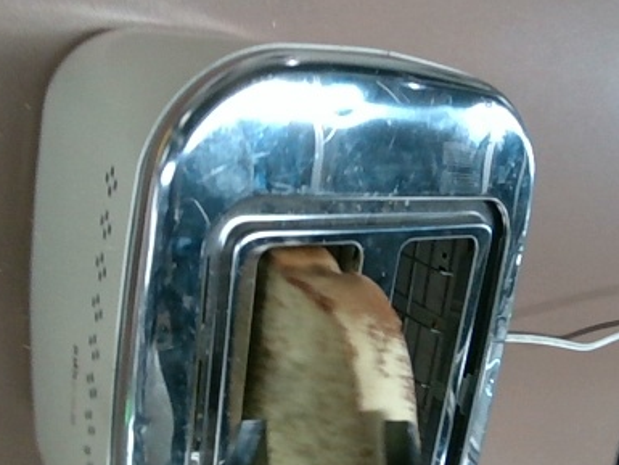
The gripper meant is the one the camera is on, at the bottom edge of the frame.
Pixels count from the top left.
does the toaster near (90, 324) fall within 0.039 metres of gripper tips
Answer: no
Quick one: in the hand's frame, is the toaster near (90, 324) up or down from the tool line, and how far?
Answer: 0.026 metres up
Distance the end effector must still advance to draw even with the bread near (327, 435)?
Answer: 0.013 metres
